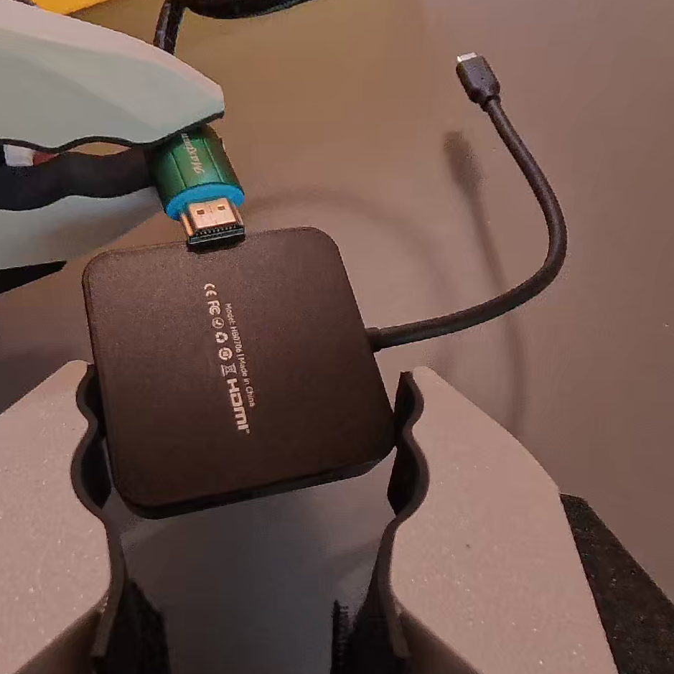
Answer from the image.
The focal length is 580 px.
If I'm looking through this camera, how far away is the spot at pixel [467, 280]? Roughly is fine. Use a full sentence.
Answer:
The spot at pixel [467, 280] sits 22 cm from the camera.
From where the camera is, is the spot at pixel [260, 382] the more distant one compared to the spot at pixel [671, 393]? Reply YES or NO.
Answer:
NO
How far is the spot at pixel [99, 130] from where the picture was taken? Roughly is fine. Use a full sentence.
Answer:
The spot at pixel [99, 130] has a depth from the camera of 14 cm.
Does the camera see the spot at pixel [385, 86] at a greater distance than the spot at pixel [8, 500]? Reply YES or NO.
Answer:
YES
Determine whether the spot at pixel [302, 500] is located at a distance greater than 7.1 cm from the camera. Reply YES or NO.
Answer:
YES
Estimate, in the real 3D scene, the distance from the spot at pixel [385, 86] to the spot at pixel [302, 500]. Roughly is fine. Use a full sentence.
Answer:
The distance from the spot at pixel [385, 86] to the spot at pixel [302, 500] is 20 cm.
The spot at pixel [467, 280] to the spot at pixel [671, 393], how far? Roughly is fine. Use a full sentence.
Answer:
The spot at pixel [671, 393] lies at a distance from the spot at pixel [467, 280] of about 7 cm.
